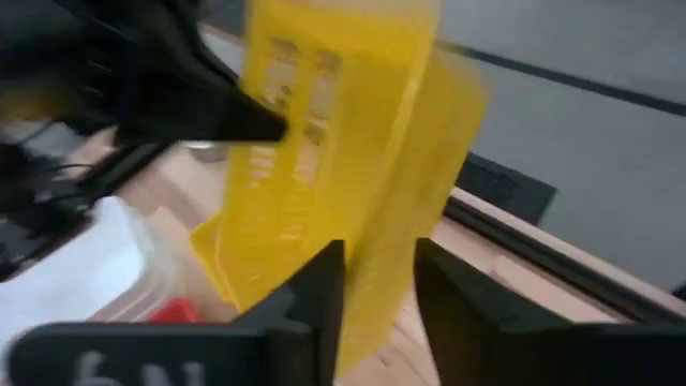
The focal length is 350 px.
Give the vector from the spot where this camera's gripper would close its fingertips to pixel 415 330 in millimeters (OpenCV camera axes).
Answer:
(65, 129, 266)

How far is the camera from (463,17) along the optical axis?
2.153 metres

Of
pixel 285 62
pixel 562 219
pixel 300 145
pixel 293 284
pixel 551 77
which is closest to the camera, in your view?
pixel 293 284

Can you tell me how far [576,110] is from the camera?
1.568 metres

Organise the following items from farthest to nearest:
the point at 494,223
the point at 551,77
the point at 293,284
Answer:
the point at 551,77 > the point at 494,223 > the point at 293,284

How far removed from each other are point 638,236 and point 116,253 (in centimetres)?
151.6

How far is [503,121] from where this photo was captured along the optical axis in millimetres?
1616

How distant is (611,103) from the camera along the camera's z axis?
1.552 metres

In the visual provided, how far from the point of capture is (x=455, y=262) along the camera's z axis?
0.283ft

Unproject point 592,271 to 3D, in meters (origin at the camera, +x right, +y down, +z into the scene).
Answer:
(0.260, 0.081, 0.362)

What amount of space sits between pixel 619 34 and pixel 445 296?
85.12 inches

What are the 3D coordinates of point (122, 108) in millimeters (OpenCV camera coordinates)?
(-91, -35, 141)

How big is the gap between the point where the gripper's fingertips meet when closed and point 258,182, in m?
0.110

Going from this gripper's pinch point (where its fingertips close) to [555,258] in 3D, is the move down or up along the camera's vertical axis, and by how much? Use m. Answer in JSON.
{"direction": "down", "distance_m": 0.052}

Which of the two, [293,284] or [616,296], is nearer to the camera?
[293,284]

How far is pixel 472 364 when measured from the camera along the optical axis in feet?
0.215

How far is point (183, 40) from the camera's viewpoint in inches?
6.08

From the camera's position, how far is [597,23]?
1702mm

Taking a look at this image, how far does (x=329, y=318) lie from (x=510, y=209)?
0.744 meters

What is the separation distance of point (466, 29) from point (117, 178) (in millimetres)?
2093

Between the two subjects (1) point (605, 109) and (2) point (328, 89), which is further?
(1) point (605, 109)

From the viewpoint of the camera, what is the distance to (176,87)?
0.155 m

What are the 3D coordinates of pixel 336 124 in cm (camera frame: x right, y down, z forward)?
(-0.5, -3.9, 19.3)

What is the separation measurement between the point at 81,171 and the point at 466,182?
780 millimetres

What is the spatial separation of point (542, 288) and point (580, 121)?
4.872 feet

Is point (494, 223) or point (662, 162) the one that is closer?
point (494, 223)

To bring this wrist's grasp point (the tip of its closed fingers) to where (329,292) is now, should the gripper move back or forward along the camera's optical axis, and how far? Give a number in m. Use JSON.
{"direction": "back", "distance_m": 0.035}
